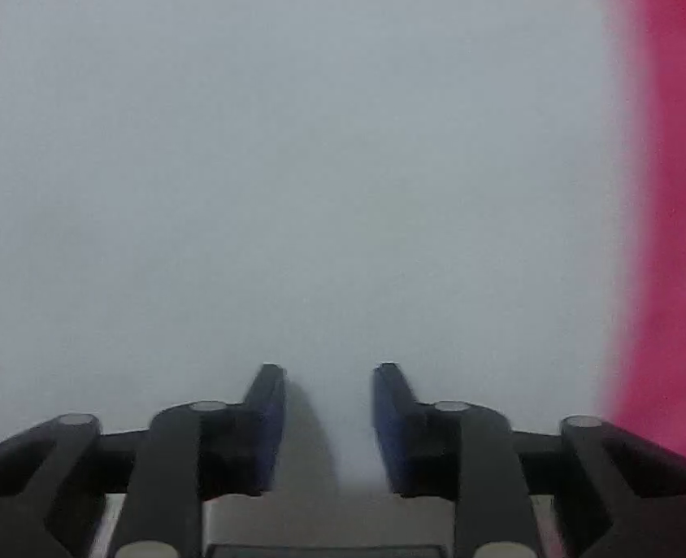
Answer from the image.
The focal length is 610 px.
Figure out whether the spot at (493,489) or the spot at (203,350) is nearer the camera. the spot at (493,489)
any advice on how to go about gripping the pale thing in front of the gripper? go slowly and grip gently
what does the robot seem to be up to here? it seems to be moving its open gripper up close to a pale surface, though the exact task isn't clear.
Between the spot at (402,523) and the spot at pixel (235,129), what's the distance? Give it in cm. 11.4 centimeters
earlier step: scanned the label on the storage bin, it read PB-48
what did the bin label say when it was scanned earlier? PB-48
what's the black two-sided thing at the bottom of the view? the gripper's open fingers
